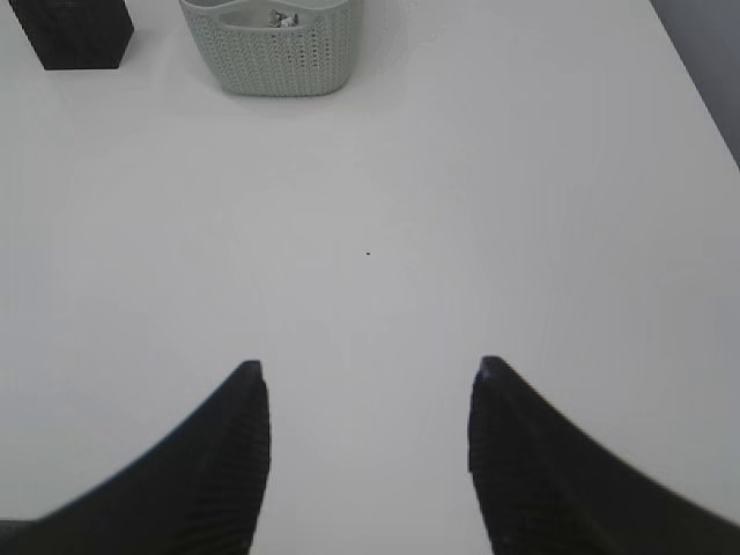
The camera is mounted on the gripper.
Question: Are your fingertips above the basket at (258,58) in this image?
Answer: No.

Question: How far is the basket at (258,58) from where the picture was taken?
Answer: Maybe 482 mm.

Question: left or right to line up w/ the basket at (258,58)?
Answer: Left, I think.

